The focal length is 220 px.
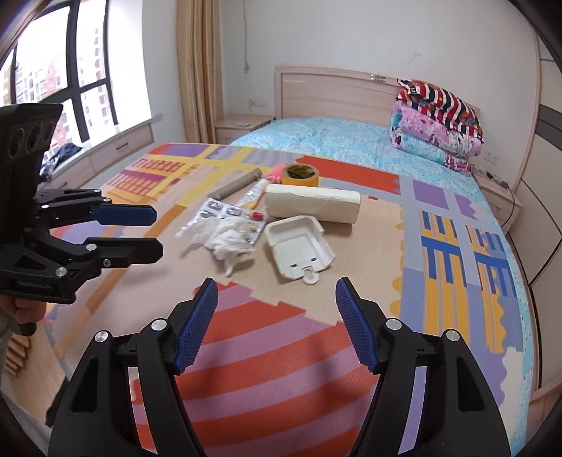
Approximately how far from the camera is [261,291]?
0.191 meters

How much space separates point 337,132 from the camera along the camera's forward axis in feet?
4.561

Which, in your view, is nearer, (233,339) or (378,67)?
(233,339)

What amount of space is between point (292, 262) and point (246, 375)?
11.4 centimetres

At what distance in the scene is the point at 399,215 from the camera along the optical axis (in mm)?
257

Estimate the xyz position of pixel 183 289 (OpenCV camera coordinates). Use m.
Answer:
(-0.095, 0.059, 0.192)

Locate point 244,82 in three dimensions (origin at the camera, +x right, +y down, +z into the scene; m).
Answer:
(-0.361, -1.472, 1.767)

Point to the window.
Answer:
(59, 59)

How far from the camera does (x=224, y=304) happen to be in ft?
0.595

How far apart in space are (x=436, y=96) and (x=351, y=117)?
31.96 inches

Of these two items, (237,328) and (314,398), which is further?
(237,328)

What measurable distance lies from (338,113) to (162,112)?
147.2 cm

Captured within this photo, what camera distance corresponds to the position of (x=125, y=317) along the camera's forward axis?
0.539 ft

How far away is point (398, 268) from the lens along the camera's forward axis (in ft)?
0.650

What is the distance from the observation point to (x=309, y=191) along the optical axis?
218 millimetres

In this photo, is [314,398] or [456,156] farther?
[456,156]

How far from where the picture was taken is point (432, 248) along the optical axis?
0.697ft

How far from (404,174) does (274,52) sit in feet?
5.163
